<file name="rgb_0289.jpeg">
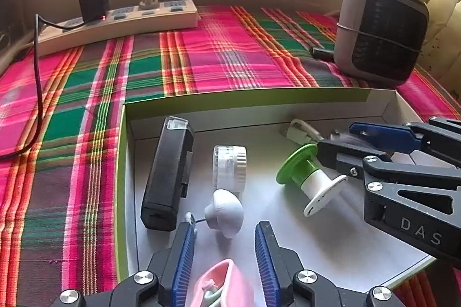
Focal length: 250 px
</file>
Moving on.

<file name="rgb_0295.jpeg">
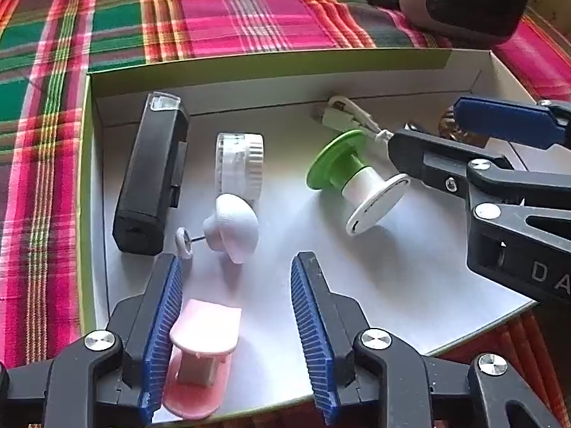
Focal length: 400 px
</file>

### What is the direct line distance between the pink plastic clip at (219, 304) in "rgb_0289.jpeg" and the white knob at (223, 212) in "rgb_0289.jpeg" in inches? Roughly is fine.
About 2 inches.

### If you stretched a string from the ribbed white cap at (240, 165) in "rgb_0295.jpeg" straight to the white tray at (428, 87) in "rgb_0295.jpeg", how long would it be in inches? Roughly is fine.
About 6 inches.

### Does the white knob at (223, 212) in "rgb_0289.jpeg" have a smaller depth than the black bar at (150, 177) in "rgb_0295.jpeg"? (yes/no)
Yes.

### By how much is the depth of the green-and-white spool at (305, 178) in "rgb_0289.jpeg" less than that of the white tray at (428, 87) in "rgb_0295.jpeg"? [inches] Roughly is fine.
3 inches.

